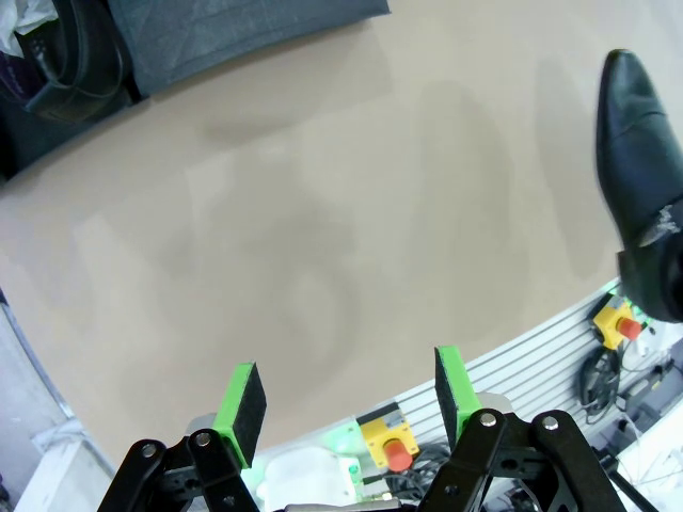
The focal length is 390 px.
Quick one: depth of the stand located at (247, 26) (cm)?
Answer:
about 25.6 cm
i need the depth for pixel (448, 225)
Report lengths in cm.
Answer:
about 40.1 cm
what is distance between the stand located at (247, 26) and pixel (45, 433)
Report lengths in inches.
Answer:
about 75.0 in
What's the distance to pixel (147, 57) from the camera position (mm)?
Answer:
about 245 mm
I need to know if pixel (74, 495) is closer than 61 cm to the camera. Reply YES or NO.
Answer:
NO
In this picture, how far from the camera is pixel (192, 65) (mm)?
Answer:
about 259 mm
